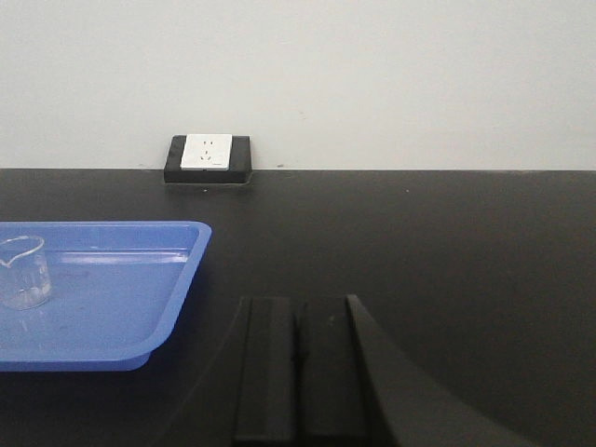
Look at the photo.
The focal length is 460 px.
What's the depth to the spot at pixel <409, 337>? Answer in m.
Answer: 0.415
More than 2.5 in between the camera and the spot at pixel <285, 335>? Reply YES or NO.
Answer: YES
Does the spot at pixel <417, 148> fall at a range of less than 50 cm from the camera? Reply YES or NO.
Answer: NO
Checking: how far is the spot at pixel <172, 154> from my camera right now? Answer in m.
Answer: 0.853
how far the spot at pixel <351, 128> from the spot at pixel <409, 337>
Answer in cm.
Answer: 53.9
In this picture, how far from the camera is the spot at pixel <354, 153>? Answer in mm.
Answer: 899
